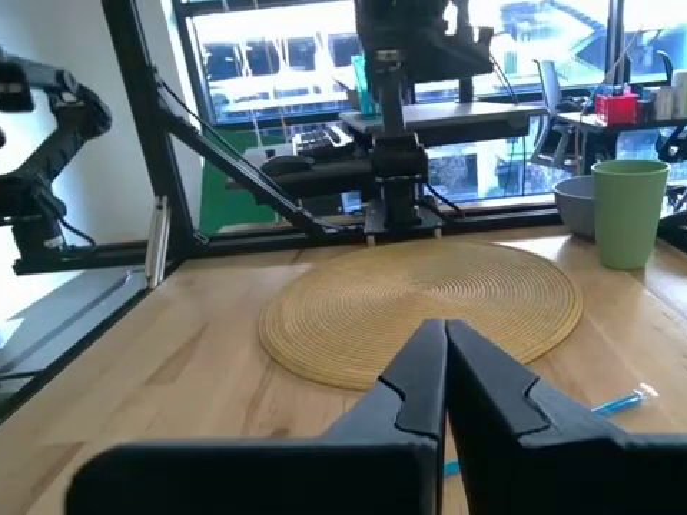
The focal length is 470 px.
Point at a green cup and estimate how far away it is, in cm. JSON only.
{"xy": [630, 180], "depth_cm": 52.2}
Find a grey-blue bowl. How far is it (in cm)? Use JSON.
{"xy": [573, 188], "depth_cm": 71.2}
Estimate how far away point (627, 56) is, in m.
3.338
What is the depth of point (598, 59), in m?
3.409
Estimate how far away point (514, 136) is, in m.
1.132
